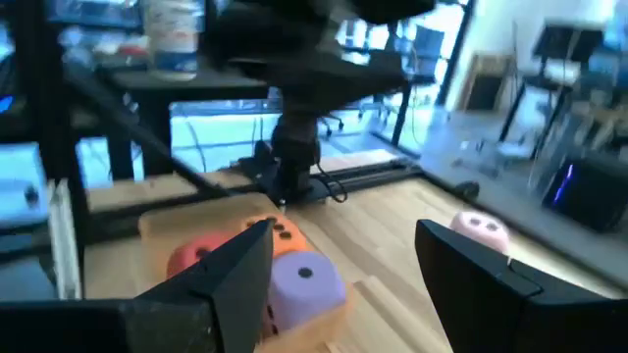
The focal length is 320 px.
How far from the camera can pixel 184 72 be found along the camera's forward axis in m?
0.794

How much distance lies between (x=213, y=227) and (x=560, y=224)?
2.966 m

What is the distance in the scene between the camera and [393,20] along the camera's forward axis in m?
0.292

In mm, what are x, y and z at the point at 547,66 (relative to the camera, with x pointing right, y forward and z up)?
(2413, 3327, 1155)

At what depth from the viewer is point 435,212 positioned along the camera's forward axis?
2.256ft

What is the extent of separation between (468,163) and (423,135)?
2.587ft

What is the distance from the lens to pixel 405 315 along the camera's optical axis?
42.5 centimetres

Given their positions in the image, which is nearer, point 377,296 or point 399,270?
point 377,296

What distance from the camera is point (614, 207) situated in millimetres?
2357

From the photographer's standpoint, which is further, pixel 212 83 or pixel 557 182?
pixel 557 182

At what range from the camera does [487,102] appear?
4.456 metres

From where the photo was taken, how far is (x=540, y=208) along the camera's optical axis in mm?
2737

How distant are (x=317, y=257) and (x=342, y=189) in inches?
12.76

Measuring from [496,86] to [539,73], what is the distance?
90.7cm

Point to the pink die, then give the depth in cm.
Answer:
(481, 227), 50.5 cm

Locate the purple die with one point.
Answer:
[305, 282]

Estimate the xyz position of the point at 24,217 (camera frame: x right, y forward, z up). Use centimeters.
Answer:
(-42.4, 44.5, -6.1)

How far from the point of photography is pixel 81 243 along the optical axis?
0.432m

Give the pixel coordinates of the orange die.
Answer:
(280, 235)

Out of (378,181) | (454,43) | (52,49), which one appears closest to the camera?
(52,49)
